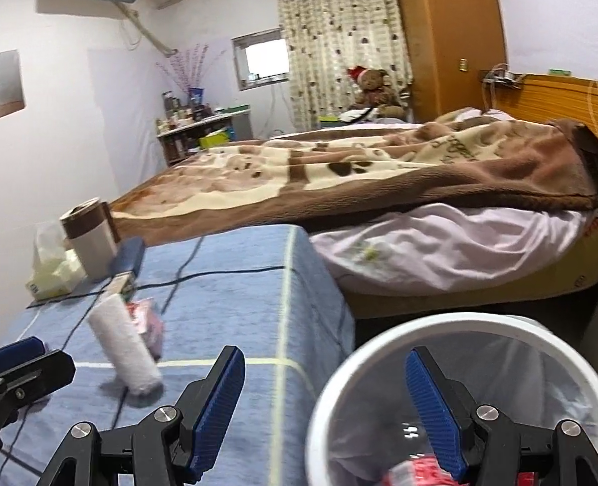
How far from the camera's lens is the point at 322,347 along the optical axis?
0.35 meters

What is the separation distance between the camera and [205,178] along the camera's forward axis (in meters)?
1.14

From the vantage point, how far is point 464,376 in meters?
0.25

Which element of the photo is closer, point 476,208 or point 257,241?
point 257,241

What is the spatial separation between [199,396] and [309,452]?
0.13 metres

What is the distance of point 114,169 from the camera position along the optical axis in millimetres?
1822

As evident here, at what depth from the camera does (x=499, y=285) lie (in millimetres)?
543

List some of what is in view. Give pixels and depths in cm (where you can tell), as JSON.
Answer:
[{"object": "white trash bin", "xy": [430, 324], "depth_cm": 24.7}, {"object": "roll", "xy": [127, 349], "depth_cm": 23.8}, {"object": "pink packet", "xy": [149, 319], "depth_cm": 29.0}, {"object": "red label", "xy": [433, 471]}]

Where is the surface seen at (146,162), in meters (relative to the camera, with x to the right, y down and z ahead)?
(-1.221, -0.663, 2.199)

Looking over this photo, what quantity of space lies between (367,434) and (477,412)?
0.653 feet

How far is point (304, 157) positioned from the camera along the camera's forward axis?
44.09 inches

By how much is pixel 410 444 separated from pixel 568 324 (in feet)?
3.07

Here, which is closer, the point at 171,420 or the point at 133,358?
the point at 171,420

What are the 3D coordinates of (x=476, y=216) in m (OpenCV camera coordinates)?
(0.355, -0.062, 0.547)

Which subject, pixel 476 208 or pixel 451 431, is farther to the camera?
pixel 476 208

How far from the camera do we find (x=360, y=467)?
200 mm

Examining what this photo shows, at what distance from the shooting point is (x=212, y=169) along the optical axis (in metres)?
1.27

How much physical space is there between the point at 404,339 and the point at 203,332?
0.660ft
